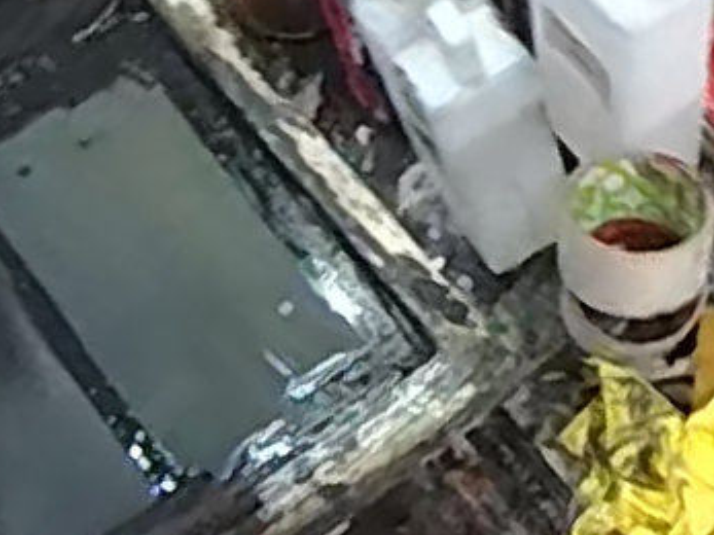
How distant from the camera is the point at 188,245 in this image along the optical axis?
87.4cm

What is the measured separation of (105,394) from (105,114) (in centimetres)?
19.3

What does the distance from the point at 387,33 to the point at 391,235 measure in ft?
0.479

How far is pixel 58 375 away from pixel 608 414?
0.337m

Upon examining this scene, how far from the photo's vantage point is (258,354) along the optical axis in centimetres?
82.8

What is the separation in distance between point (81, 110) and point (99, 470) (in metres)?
0.251

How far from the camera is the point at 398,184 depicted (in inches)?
34.46

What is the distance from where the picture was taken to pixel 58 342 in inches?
34.71

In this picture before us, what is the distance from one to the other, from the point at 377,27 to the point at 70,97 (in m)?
0.334

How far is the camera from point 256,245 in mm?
849

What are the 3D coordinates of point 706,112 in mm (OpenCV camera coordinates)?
(211, -95, 798)

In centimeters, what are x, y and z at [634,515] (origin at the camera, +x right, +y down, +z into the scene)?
(14.8, 13.3, 71.3)

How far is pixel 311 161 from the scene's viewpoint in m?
0.834

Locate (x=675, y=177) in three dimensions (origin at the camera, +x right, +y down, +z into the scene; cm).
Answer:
(18.3, -5.2, 76.1)

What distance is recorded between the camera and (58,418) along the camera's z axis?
858 mm

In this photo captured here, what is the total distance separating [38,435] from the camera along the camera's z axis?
0.855m

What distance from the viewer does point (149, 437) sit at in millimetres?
832
